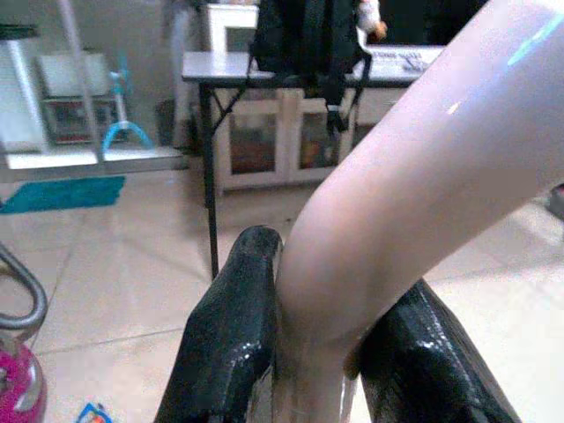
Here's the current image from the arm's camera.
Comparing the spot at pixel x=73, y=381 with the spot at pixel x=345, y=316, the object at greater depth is the spot at pixel x=73, y=381.
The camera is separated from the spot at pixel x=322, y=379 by 74 mm.
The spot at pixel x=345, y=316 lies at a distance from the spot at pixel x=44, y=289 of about 1304 mm.
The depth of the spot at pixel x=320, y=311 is 62 mm.
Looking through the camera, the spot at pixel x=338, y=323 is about 62 mm away.
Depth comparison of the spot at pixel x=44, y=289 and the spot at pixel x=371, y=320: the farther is the spot at pixel x=44, y=289.
